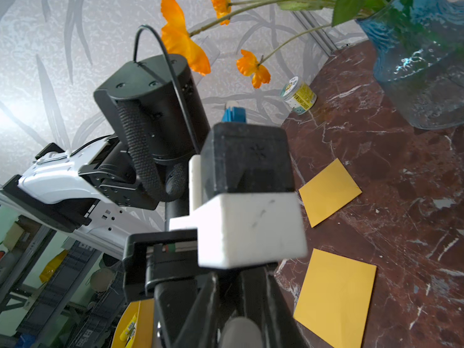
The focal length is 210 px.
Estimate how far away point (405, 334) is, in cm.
23.4
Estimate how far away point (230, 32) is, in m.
0.73
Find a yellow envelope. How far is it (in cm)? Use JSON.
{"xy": [332, 305], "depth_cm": 30.7}
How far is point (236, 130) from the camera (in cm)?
7.2
